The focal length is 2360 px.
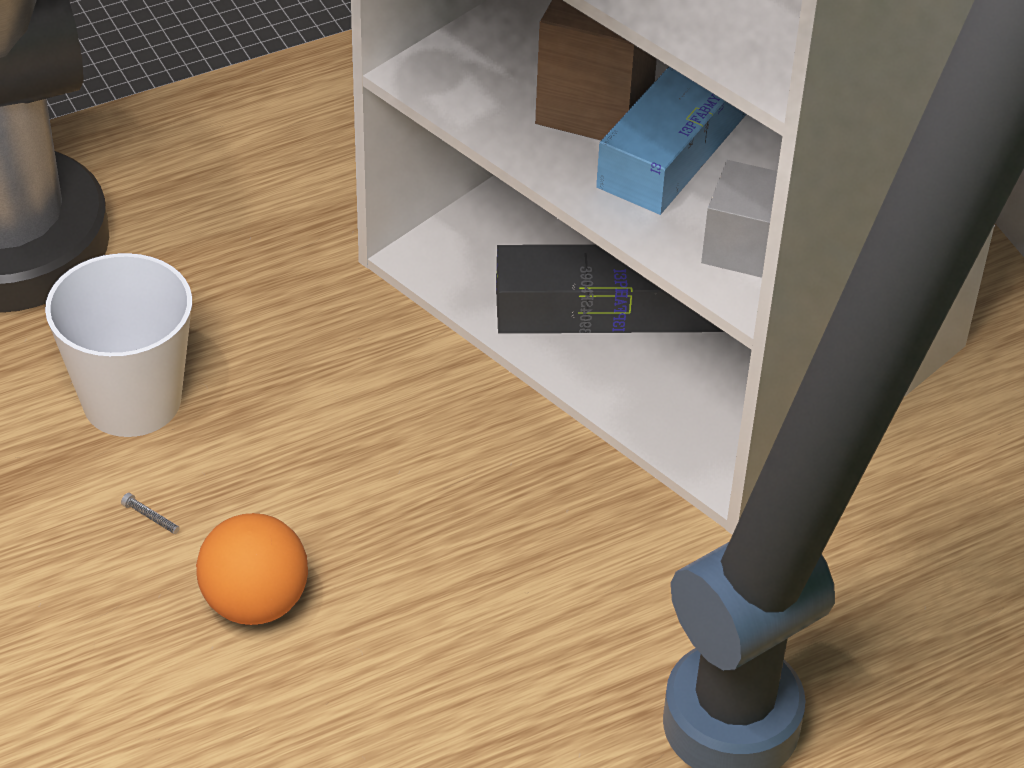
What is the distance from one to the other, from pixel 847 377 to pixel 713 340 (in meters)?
0.511

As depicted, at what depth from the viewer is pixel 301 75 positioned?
1779 millimetres

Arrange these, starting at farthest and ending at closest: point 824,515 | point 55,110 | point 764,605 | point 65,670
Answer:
point 55,110
point 65,670
point 764,605
point 824,515

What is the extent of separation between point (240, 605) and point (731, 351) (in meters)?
0.394

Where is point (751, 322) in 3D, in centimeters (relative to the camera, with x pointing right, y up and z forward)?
(13.9, 3.6, 137.0)

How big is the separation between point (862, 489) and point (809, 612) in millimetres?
249

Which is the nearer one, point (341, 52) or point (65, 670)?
point (65, 670)

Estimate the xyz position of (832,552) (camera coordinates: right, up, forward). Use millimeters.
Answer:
(201, -106, 1476)

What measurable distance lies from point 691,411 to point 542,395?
100 millimetres

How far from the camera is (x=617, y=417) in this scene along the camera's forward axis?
5.043ft

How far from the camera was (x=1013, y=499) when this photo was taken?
1509 millimetres

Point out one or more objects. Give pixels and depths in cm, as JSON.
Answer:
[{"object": "ball", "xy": [252, 568], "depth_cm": 137.9}, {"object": "cube", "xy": [739, 219], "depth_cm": 136.8}]

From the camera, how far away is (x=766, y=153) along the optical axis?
1471mm

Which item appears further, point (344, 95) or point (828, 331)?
point (344, 95)

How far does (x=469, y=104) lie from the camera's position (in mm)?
1496

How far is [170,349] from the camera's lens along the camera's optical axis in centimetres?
147.3

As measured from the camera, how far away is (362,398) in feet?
5.100

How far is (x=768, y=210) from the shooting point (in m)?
1.369
